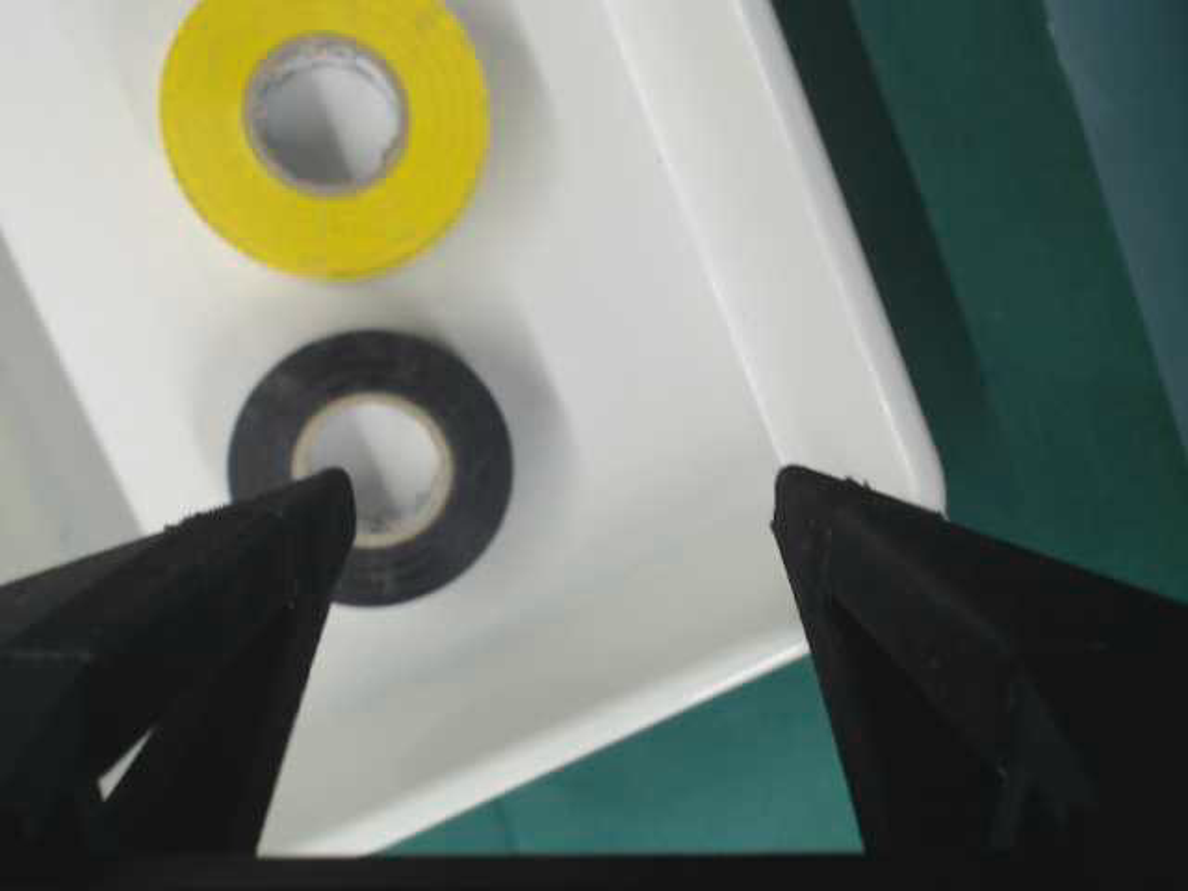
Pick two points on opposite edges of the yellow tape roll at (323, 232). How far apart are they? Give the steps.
Real size ≈ 7.3 cm
Edges: (164, 139), (487, 139)
Apparent size = 487 - 164 = 323 px
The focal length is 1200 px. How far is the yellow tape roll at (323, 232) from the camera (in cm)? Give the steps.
Distance = focal length * real size / apparent size = 1200 * 7.3 / 323 = 27.1 cm
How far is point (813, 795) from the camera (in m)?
0.331
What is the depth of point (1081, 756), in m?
0.078
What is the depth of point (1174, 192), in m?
0.330
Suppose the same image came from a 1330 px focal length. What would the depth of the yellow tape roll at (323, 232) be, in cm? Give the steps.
Distance = focal length * real size / apparent size = 1330 * 7.3 / 323 = 30.1 cm
